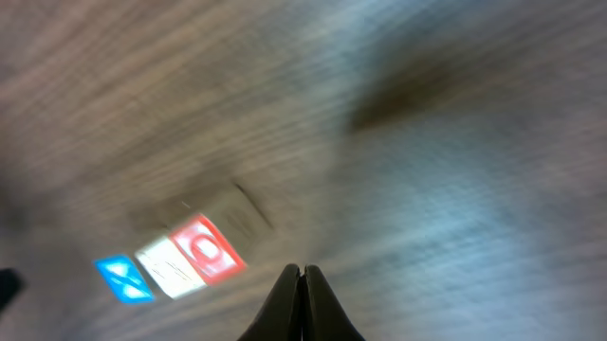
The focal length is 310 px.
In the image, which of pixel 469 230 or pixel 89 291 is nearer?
pixel 469 230

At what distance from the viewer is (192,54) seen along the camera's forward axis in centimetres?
14.1

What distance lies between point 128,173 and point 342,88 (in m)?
0.14

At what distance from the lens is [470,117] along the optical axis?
0.373ft

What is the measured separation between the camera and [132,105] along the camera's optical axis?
0.16 m

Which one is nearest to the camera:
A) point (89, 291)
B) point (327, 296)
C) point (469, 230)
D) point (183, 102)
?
point (327, 296)

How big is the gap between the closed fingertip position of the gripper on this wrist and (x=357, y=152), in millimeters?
62

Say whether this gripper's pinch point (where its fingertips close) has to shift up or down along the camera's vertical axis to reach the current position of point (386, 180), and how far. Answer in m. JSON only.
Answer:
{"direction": "up", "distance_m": 0.030}

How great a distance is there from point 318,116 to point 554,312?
0.432 ft

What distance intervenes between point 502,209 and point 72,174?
24.5 centimetres

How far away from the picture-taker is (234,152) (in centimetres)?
15.3

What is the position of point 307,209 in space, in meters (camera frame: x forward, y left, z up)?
(0.152, -0.003, -0.020)

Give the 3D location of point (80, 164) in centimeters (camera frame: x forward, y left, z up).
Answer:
(19.5, 14.1, 0.3)

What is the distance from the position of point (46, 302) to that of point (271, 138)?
295mm

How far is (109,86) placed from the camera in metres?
0.16

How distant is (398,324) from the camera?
0.524 ft

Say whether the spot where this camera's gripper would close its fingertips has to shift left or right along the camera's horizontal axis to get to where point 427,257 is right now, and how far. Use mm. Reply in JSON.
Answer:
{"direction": "right", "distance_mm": 58}

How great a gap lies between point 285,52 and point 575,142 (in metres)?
0.11

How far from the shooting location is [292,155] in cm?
14.3

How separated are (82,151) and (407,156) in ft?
0.62

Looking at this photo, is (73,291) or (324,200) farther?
(73,291)

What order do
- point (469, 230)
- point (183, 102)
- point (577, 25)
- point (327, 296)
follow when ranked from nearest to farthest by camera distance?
point (327, 296) < point (577, 25) < point (469, 230) < point (183, 102)

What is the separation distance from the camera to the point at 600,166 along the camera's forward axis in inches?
4.19

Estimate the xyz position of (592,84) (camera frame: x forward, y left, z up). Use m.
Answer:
(0.099, -0.095, 0.028)

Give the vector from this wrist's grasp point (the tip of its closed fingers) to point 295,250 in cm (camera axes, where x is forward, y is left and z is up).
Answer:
(6.9, 0.3, -0.8)

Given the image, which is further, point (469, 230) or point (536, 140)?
point (469, 230)

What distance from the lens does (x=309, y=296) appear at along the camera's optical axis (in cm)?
7.1
